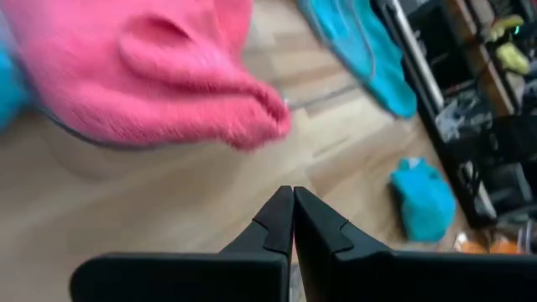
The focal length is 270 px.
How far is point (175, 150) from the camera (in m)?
0.229
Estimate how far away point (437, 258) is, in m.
0.036
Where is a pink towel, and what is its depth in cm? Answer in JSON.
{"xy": [144, 82], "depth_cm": 15.0}
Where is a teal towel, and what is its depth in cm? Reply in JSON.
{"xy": [428, 200], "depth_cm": 38.1}
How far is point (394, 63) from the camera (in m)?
0.522
